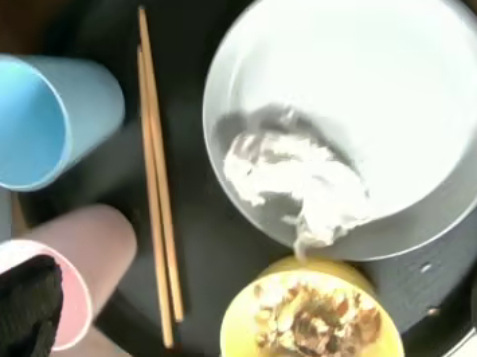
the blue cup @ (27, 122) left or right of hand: left
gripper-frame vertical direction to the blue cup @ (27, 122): down
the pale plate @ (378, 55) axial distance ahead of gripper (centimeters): 20.9
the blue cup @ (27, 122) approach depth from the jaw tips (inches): 7.8
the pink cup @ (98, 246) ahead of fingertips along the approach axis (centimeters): 16.8
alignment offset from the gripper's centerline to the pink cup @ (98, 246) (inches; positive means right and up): -4.6, -5.4
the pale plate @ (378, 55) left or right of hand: right
